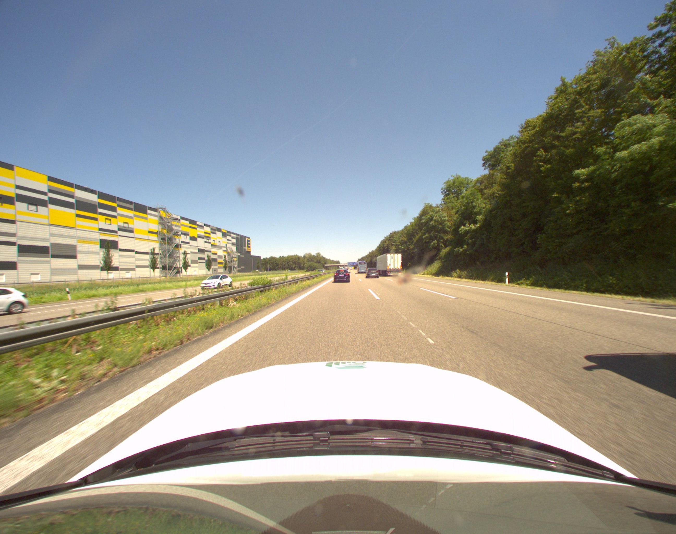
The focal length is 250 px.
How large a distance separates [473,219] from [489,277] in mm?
12509

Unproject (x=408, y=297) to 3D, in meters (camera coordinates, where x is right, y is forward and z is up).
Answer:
(3.37, 12.98, -1.62)

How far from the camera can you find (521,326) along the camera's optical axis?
6.41 metres

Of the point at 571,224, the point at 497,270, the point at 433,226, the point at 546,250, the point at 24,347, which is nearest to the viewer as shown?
the point at 24,347

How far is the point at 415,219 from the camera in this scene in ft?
228

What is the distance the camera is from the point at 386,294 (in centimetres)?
1459

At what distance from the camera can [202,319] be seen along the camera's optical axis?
24.5 feet

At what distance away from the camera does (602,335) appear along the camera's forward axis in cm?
535

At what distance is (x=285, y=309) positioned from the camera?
965cm

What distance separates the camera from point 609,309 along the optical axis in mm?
8586

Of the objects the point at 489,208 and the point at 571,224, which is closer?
the point at 571,224

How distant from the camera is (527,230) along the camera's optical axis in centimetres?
2427

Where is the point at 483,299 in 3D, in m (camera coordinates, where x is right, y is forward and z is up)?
(6.54, 11.73, -1.55)

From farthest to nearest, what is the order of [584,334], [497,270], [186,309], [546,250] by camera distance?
[497,270] → [546,250] → [186,309] → [584,334]

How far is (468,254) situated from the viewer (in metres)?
34.3

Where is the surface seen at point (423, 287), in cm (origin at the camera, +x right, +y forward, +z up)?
(600, 1880, -165)

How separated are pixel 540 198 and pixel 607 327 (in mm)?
22006

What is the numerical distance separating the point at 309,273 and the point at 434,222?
2766 centimetres

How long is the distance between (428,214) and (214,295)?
1882 inches

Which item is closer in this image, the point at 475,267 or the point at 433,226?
the point at 475,267

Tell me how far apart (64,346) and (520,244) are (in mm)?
30805

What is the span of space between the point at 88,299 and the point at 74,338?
82.9ft

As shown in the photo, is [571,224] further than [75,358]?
Yes
